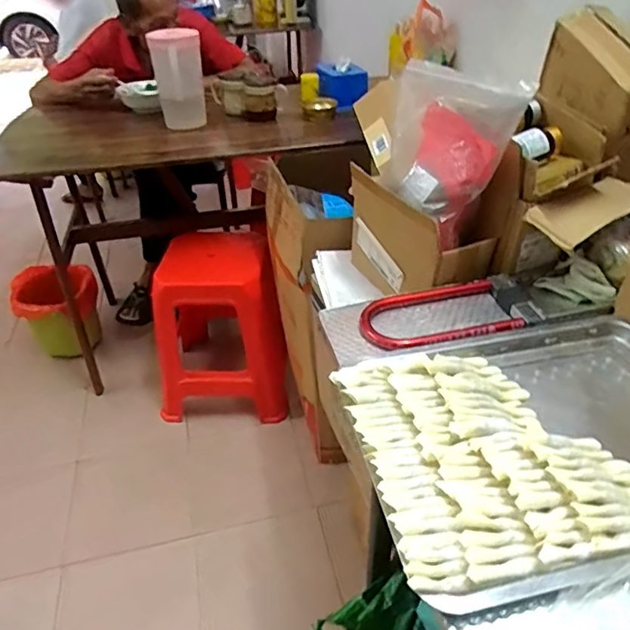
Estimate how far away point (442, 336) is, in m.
0.71
